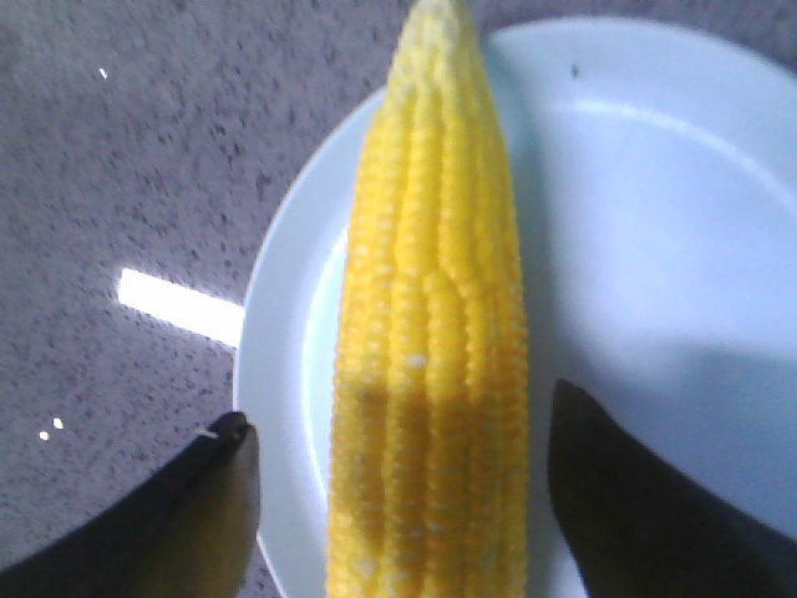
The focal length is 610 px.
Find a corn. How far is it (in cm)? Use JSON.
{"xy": [430, 420], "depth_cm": 13.3}
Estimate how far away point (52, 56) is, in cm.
31.7
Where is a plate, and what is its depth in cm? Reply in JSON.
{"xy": [651, 133], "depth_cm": 15.3}
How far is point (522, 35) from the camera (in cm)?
16.0
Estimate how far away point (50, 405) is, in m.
0.291
